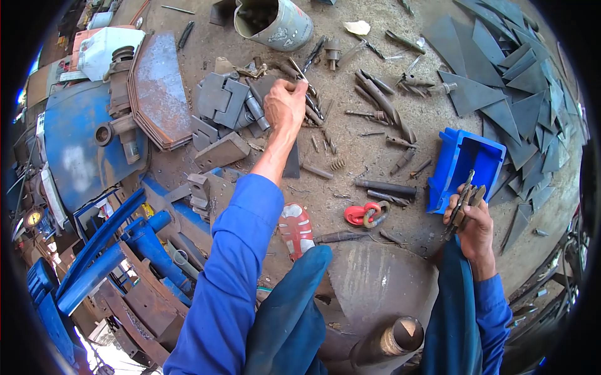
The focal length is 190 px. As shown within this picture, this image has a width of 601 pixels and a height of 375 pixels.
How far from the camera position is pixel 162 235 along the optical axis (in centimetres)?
102.6

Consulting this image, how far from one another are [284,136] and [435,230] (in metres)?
0.448

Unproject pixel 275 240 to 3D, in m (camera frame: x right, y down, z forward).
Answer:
(-0.092, 0.176, 0.633)

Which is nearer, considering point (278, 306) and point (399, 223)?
point (278, 306)

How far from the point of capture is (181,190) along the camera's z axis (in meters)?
0.624

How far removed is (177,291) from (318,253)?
397 millimetres

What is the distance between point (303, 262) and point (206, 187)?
0.342 m

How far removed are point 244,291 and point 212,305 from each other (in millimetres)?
49

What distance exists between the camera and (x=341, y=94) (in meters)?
0.370

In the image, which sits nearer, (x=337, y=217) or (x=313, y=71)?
(x=313, y=71)

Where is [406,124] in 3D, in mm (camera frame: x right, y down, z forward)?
(216, -135, 342)

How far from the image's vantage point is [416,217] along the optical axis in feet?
1.400

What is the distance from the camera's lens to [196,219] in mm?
694

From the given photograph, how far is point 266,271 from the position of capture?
746 millimetres

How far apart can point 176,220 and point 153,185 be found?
0.837ft

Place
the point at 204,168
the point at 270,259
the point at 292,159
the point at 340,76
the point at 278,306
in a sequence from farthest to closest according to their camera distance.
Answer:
the point at 270,259
the point at 204,168
the point at 292,159
the point at 340,76
the point at 278,306

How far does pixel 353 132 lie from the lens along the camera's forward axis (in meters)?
0.399

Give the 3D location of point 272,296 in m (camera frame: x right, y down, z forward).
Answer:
(-0.059, 0.214, 0.336)

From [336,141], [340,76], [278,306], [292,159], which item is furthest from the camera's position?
[292,159]

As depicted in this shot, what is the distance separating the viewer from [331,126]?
0.408 metres

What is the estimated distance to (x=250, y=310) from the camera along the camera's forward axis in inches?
8.65

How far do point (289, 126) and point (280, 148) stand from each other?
4.6 cm

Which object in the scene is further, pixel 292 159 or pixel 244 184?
pixel 292 159
